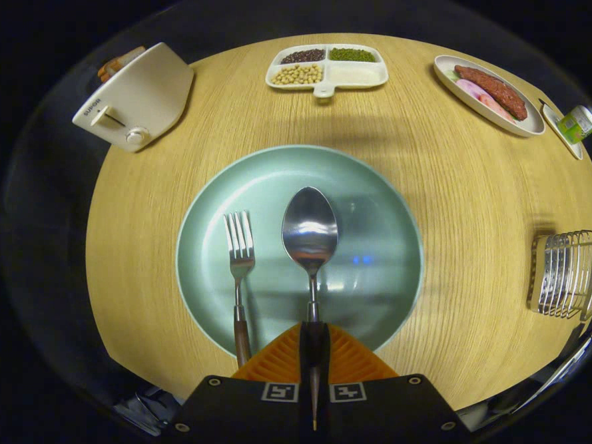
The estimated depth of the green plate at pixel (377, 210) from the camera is 17.1 cm.
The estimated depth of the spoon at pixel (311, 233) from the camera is 16.3 cm.
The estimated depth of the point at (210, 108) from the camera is 27.0 cm.
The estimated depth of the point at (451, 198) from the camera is 17.0 cm.
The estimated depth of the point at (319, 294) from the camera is 17.2 cm.
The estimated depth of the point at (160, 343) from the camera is 20.0 cm.
